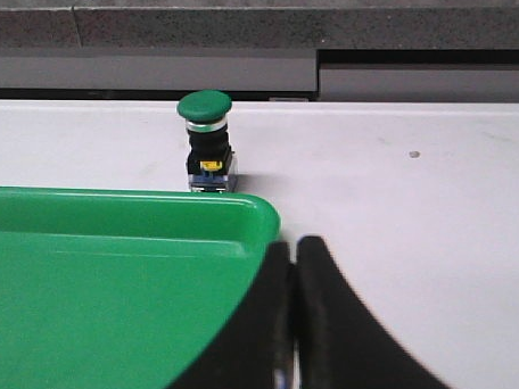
### Left/right offset of the green button located at (204,107) with respect to the end effector in millimeters? Return JSON. Positive means right.
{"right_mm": -64}

### Compute the distance along the gripper's forward axis from the finger tips to the green button located at (204,107). Measure in millimeters. Return JSON.
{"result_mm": 269}

